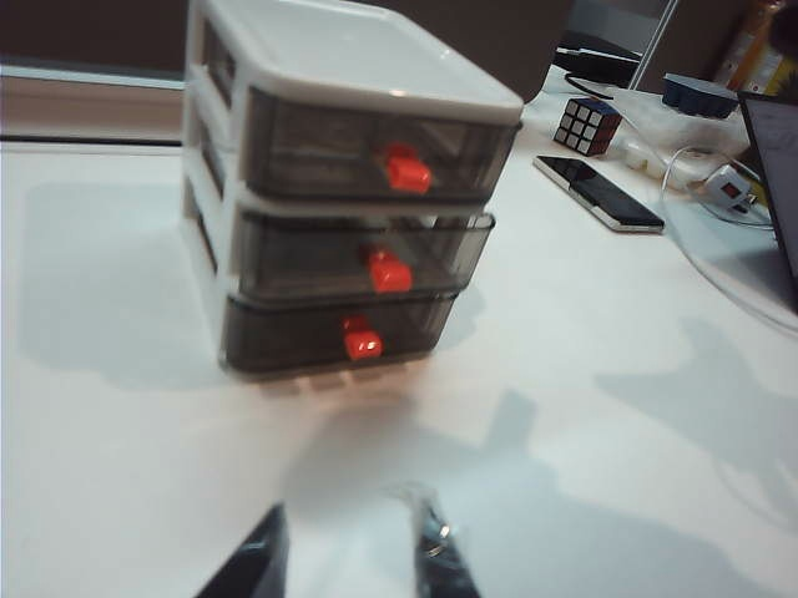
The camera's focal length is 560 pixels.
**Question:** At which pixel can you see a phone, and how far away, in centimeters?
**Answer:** (597, 194), 65 cm

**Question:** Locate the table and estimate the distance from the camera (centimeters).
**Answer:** (597, 410), 36 cm

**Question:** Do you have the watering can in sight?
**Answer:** no

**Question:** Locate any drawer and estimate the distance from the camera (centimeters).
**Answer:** (337, 199), 25 cm

